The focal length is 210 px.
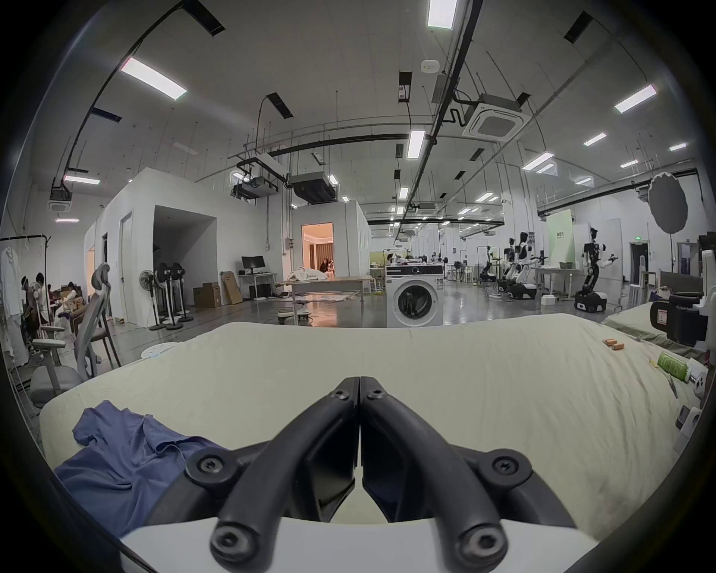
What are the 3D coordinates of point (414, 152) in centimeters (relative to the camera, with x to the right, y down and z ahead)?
(127.5, -309.4, 409.9)

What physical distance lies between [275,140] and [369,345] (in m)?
7.269

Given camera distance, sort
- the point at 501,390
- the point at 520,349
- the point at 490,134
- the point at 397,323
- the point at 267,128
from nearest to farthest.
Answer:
the point at 501,390, the point at 520,349, the point at 397,323, the point at 490,134, the point at 267,128

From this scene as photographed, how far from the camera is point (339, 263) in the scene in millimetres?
7204

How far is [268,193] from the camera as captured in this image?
6218 mm

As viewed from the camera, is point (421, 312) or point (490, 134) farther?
point (490, 134)

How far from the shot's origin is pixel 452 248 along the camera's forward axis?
753.2 cm

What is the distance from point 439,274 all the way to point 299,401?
189.6cm

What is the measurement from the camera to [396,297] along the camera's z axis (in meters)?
2.095

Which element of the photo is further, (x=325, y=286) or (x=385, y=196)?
(x=385, y=196)

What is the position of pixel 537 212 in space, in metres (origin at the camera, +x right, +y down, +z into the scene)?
(6.167, -2.590, 5.265)

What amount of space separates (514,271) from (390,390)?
5.597m

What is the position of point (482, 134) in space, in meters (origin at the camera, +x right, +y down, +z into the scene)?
(2.325, -2.858, 2.832)

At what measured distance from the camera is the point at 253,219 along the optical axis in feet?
20.480

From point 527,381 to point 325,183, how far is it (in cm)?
637.2

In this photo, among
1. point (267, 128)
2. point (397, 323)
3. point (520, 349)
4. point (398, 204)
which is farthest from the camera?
point (398, 204)

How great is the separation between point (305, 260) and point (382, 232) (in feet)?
10.607

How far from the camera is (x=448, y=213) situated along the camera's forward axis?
7.883 metres

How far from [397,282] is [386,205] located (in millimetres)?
7089

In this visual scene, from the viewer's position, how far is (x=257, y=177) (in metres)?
5.219

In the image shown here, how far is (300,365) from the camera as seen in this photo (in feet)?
1.979

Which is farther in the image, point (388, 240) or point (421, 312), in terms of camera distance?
point (388, 240)

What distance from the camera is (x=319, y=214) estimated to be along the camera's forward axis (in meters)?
7.095
